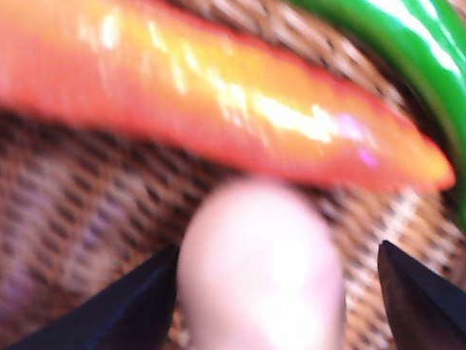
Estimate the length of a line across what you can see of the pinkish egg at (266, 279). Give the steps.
Actual size ≈ 4.0 cm
Opposite edges: (177, 279), (342, 279)
Size in the image = 342 - 177 = 165 px
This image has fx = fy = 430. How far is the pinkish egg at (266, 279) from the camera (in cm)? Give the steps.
Distance from the camera = focal length × actual size / size in the image = 430 × 4.0 / 165 = 10.4 cm
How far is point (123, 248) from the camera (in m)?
0.14
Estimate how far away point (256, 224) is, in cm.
10.2
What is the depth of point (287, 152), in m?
0.11
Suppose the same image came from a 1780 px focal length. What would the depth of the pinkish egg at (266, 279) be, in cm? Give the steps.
Distance from the camera = focal length × actual size / size in the image = 1780 × 4.0 / 165 = 43.2 cm
